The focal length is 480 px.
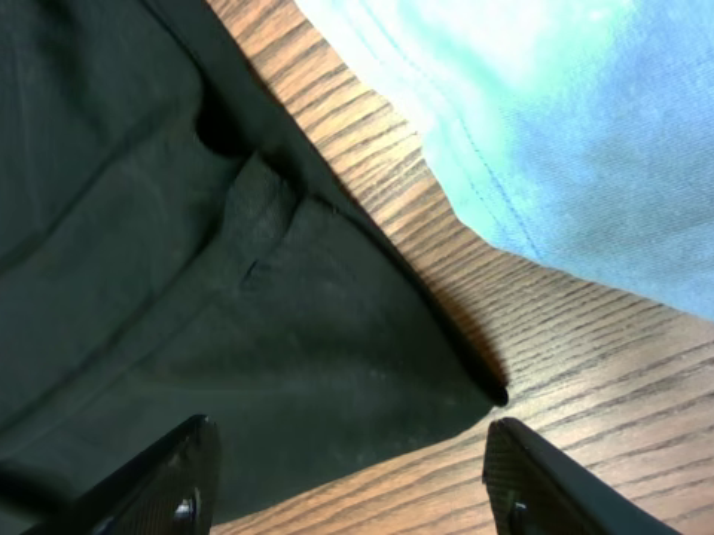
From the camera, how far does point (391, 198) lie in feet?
0.545

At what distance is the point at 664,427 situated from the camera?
0.537 ft

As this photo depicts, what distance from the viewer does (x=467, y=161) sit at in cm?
14.5

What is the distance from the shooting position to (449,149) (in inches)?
5.78

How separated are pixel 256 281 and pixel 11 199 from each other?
0.135m

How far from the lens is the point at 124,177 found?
7.84 inches

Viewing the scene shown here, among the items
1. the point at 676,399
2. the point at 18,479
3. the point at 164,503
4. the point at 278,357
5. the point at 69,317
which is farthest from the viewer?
the point at 18,479

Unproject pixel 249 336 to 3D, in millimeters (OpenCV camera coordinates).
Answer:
(-46, 29, 204)

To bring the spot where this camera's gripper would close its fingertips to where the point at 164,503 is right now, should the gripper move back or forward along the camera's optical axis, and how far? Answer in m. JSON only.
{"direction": "back", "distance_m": 0.025}

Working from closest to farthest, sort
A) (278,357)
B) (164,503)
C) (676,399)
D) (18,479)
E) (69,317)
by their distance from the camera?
(164,503)
(676,399)
(278,357)
(69,317)
(18,479)

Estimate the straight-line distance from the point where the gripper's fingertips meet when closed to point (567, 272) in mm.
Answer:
88

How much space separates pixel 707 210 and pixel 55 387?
11.91 inches

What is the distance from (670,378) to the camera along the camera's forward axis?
0.516 ft

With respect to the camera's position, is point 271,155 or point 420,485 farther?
point 420,485

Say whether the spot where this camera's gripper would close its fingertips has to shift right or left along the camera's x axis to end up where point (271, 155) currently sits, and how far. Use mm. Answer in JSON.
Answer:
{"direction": "left", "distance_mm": 30}

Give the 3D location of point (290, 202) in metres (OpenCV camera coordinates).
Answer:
(-0.024, -0.024, 0.176)

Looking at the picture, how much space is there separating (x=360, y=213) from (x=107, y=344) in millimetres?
151

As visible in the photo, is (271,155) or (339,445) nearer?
(271,155)

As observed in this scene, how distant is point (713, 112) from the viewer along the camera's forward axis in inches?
4.89

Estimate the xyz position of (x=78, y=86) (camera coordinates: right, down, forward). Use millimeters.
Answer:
(-112, -73, 190)

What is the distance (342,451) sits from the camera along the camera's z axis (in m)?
0.211

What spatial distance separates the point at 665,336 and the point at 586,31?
0.314 feet

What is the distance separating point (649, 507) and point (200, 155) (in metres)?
0.212

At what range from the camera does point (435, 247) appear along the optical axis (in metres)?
0.167

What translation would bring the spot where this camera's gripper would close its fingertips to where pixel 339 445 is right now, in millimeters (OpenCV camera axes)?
(-6, 43, 115)

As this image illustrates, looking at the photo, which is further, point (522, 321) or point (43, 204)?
point (43, 204)

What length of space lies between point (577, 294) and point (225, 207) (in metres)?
0.130
